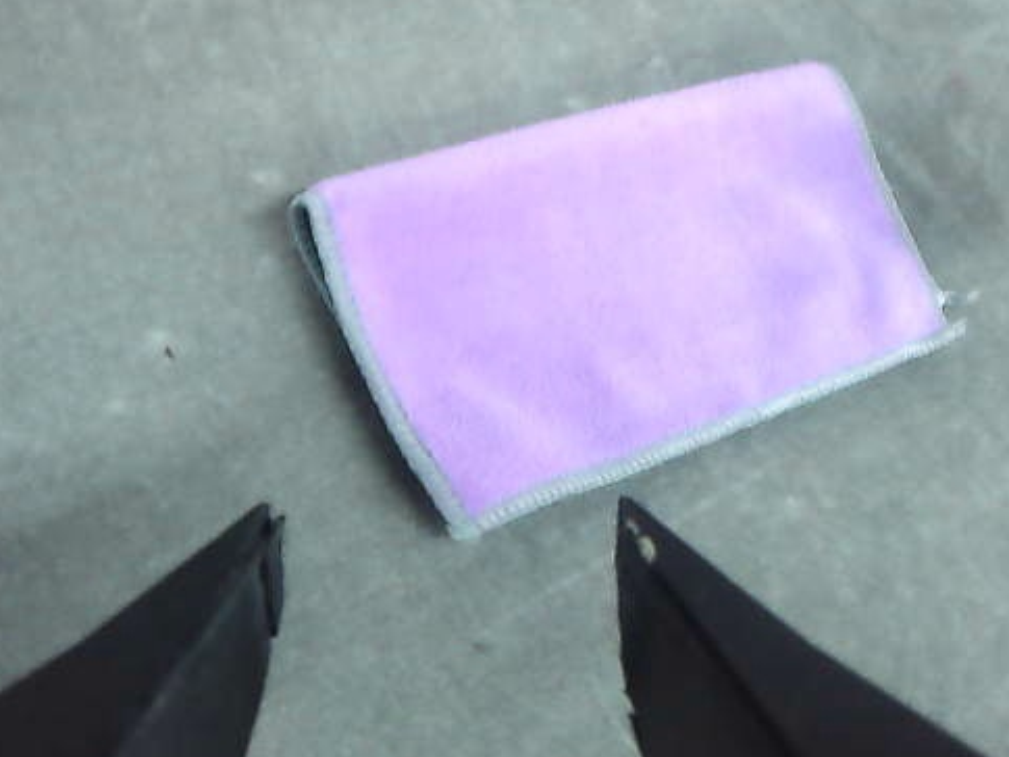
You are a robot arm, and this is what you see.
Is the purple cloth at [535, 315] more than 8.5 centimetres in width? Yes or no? Yes.
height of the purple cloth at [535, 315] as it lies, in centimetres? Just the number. 1.8
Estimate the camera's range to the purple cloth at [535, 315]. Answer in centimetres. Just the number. 31.3
